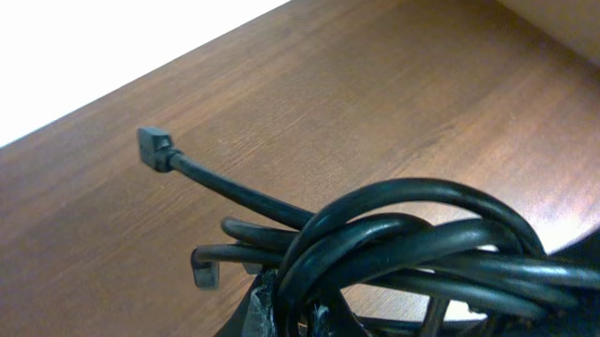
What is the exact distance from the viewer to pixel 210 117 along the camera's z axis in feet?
1.67

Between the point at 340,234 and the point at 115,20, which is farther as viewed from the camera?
the point at 115,20

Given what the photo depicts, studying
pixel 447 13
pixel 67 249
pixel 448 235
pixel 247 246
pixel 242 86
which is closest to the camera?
pixel 448 235

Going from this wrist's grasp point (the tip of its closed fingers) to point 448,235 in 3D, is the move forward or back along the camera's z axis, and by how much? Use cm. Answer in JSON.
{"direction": "back", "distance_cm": 2.0}

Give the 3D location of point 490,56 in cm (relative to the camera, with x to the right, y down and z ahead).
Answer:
(39.3, -23.3, 62.3)

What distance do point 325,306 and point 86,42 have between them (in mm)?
532

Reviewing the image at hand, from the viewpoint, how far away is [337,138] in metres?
0.51

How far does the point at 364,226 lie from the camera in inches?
3.13

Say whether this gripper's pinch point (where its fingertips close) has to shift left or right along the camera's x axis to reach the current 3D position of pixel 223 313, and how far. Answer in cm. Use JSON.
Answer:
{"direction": "left", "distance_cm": 9.7}

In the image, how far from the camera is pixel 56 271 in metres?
0.39

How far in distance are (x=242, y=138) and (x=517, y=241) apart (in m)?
0.45

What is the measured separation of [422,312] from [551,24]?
68.5 centimetres

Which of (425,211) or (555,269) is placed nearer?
(555,269)

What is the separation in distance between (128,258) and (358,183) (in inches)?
13.52

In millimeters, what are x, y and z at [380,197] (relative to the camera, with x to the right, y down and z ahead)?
(22, 8, 84)

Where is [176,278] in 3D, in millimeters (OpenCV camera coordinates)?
(-163, 144, 399)

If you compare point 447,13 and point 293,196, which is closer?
point 293,196

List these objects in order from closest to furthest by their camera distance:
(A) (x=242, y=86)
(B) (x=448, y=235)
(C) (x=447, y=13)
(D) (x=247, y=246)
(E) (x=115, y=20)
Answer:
(B) (x=448, y=235) → (D) (x=247, y=246) → (E) (x=115, y=20) → (A) (x=242, y=86) → (C) (x=447, y=13)

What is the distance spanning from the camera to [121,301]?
382mm

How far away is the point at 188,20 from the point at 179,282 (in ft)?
1.39

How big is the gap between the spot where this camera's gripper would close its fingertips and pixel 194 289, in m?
0.35

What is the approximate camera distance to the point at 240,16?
0.59 meters

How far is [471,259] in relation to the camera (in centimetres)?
8.0

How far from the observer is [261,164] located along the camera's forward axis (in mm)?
478

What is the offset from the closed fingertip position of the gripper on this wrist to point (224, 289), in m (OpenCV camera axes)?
(-0.099, 0.125, 0.302)

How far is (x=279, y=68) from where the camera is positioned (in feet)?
1.85

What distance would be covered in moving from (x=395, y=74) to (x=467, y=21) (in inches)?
9.92
